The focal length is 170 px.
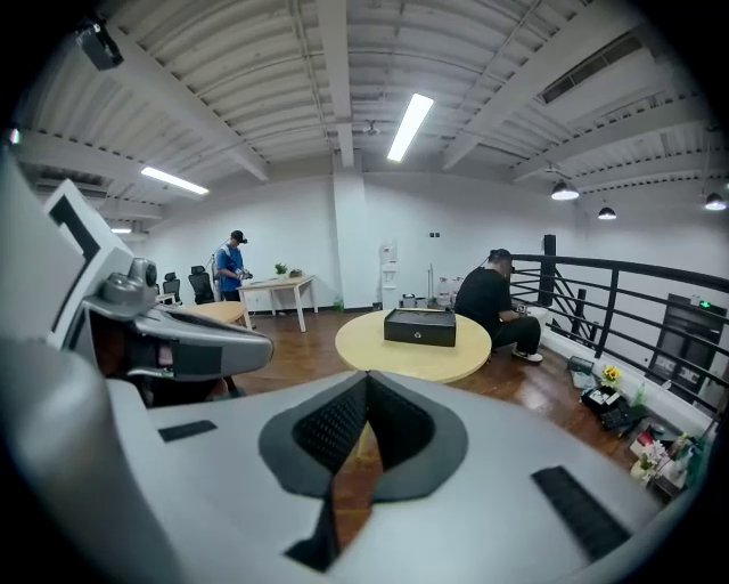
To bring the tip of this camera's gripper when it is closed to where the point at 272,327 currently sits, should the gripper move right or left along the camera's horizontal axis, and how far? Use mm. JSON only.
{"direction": "left", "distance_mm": 1523}

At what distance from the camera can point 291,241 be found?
10.043ft

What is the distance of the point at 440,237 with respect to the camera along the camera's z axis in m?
3.13

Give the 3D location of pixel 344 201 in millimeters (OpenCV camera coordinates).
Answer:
(-364, -1536, 2794)

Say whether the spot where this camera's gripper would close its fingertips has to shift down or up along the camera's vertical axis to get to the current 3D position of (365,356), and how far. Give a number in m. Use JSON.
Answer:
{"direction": "down", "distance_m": 0.147}

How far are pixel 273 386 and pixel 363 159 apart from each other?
12.167 feet

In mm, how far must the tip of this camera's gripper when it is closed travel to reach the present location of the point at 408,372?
357

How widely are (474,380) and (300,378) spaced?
152.9 centimetres

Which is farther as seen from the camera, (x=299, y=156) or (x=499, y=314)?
(x=299, y=156)

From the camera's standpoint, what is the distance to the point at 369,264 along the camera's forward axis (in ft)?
10.05

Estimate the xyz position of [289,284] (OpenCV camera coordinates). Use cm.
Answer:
(-104.2, -6.8, 225.8)

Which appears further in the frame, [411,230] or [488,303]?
[411,230]

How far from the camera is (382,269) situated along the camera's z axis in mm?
3003

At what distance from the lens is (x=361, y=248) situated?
9.806 ft

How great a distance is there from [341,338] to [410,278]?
281.5 centimetres

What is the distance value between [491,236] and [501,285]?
2.74 meters

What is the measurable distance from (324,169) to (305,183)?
1.401 ft

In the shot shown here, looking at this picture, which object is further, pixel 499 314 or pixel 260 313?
pixel 260 313

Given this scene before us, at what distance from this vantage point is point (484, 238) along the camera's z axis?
3099 millimetres

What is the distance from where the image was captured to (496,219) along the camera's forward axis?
3020 millimetres

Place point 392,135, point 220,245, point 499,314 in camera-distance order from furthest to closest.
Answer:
point 220,245 → point 392,135 → point 499,314

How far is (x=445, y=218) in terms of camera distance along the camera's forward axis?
3.06 m

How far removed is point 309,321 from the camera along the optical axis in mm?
2871

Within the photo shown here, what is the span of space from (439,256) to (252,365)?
138.07 inches

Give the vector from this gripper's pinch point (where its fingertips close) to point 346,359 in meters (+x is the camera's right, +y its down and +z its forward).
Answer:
(-0.047, 0.152, 0.372)

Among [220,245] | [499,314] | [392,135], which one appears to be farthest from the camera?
[220,245]

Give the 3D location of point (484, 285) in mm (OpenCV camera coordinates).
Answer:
(948, -30, 1210)
